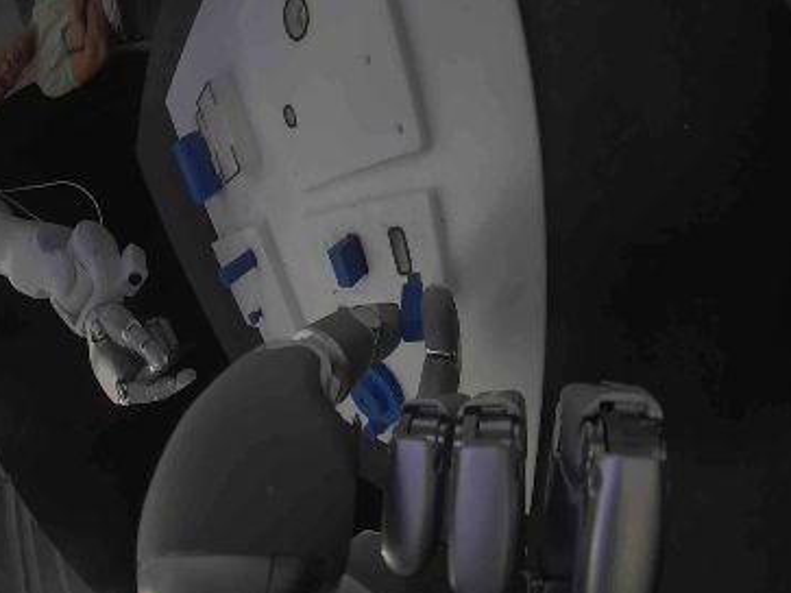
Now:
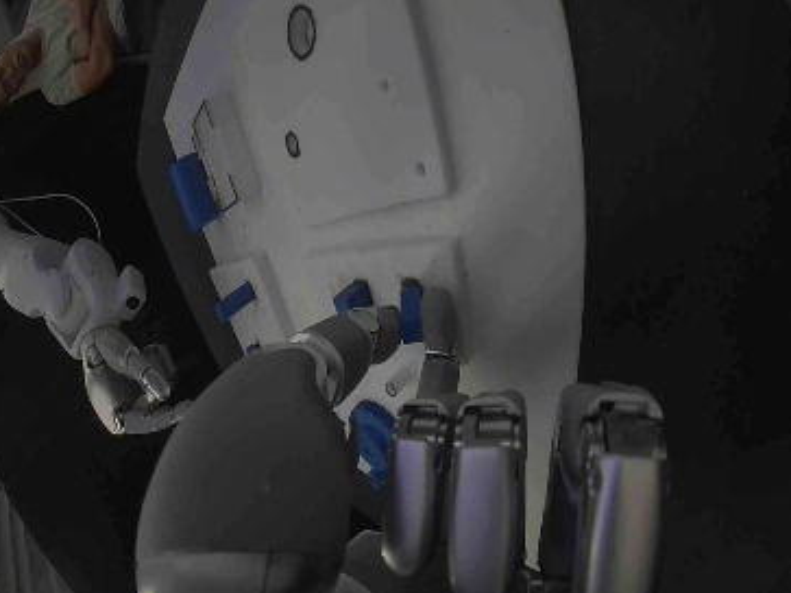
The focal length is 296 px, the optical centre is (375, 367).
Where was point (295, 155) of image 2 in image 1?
[292, 126]
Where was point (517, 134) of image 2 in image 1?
[480, 94]
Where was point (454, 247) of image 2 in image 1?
[431, 197]
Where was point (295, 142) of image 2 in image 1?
[292, 114]
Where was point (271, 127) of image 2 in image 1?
[270, 103]
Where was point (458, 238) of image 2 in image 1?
[434, 189]
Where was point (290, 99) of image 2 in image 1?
[287, 76]
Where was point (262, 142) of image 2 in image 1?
[262, 117]
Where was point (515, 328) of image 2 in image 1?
[488, 266]
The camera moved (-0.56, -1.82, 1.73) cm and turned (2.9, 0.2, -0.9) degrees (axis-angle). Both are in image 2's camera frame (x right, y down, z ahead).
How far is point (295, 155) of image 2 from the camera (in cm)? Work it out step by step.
Match in image 1: (292, 126)
Lens distortion: too large to triangulate
Depth by eye ≈ 14.5 cm
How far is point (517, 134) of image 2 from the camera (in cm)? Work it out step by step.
Match in image 1: (480, 94)
Lens distortion: too large to triangulate
Depth by eye ≈ 8.3 cm
